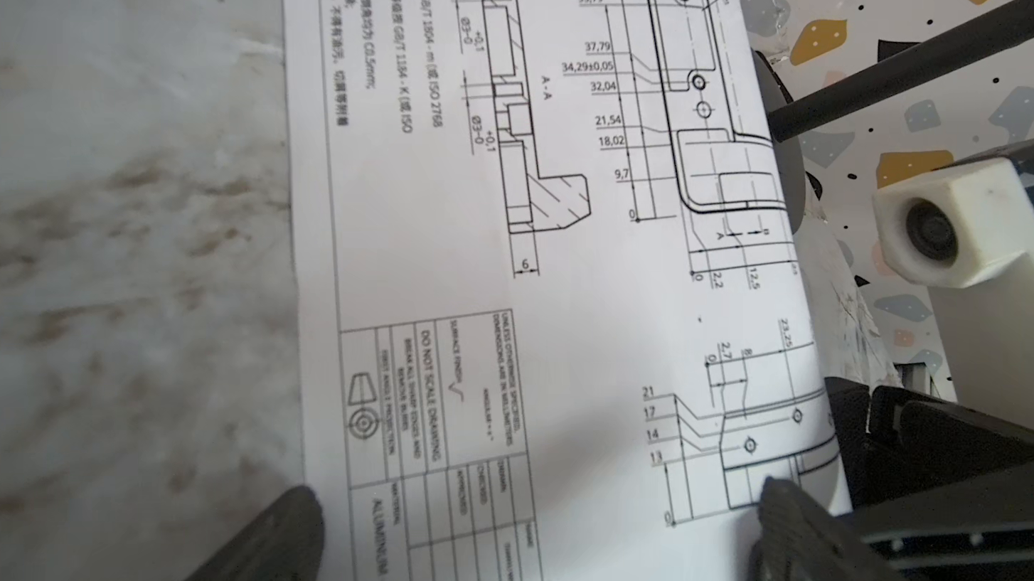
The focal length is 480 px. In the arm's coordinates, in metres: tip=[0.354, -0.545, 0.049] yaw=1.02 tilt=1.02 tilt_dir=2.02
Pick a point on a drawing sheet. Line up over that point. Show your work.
Drawing sheet: pixel (530, 163)
Spot straight below the gripper: (503, 511)
Offset right in the picture: about 0.001 m
Offset up in the picture: about 0.072 m
Picture right, in the arm's axes = (cos(yaw), sin(yaw)) = (cos(1.02), sin(1.02)) = (0.523, 0.852)
Picture up, in the arm's axes = (-sin(yaw), cos(yaw)) = (-0.852, 0.523)
Move = offset right * picture right + offset up * picture up = 0.001 * (0.523, 0.852) + 0.072 * (-0.852, 0.523) = (-0.061, 0.039) m
Target = tip + move = (0.354, -0.545) + (-0.061, 0.039) = (0.293, -0.506) m
Distance to move = sqrt((-0.061)^2 + 0.039^2) = 0.072 m
Lined up already (within 0.02 m)? 0.072 >= 0.02, so no
